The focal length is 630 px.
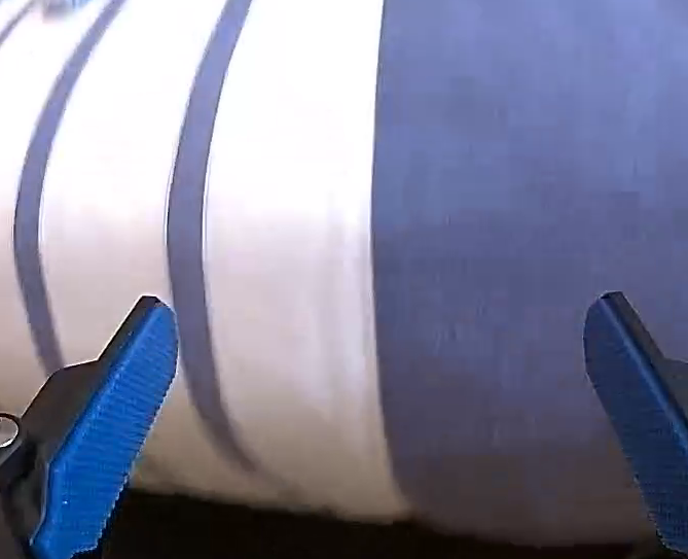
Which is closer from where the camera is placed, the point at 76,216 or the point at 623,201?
the point at 623,201

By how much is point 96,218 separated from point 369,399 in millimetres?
85

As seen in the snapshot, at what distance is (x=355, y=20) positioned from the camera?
0.170 meters

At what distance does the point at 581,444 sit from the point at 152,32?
0.572ft

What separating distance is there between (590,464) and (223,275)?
0.104 m

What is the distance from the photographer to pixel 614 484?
15.5cm

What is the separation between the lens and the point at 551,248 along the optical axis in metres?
0.138

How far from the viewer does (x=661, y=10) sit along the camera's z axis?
153mm

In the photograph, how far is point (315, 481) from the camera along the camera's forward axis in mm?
184

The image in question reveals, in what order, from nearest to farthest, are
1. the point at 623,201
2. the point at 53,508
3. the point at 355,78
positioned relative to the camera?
1. the point at 53,508
2. the point at 623,201
3. the point at 355,78

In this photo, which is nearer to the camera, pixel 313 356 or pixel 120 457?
pixel 120 457

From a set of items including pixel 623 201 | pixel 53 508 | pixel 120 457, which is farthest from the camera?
pixel 623 201

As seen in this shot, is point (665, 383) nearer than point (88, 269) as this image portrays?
Yes

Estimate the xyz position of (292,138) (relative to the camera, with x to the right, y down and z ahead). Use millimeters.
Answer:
(-13, -35, 155)

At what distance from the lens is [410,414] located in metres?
0.154

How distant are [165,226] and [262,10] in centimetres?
7.5

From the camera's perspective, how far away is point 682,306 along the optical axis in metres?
0.132

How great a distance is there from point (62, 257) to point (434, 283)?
0.101 metres

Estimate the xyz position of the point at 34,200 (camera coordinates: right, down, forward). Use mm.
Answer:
(-89, -19, 167)

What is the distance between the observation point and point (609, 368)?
98 mm

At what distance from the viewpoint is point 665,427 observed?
0.076m

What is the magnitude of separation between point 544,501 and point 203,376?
9.9cm

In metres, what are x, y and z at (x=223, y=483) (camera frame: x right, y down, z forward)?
(-0.041, 0.072, 0.210)
